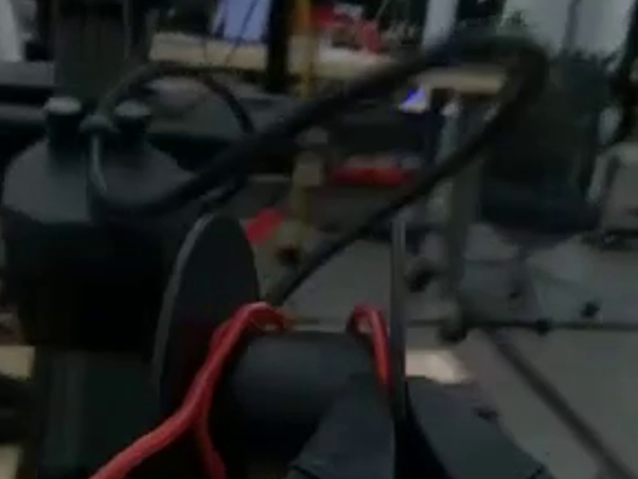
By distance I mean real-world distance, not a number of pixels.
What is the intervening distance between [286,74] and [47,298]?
124.0 cm

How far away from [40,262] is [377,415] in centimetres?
16.6

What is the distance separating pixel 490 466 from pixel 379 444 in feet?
0.040

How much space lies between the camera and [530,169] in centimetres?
299.8

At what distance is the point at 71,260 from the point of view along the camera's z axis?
0.729 feet

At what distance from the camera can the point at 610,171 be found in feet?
10.203

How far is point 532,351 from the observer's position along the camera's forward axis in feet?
9.236

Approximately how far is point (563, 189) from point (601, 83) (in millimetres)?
527

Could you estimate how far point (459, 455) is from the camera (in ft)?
0.245

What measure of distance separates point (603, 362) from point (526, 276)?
75.8 centimetres

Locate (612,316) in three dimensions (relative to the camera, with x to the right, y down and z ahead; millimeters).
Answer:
(1313, 345, 3189)

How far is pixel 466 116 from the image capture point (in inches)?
107.20

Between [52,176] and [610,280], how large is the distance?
377.5 cm

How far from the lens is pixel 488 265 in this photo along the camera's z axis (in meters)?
3.502

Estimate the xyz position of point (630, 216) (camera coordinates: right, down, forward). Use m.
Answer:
(1.802, -0.130, 4.163)

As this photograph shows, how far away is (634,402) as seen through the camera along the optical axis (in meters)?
2.495

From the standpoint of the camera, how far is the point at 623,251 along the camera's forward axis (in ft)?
13.798

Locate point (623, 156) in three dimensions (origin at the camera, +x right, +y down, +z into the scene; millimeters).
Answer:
(1296, -350, 3076)
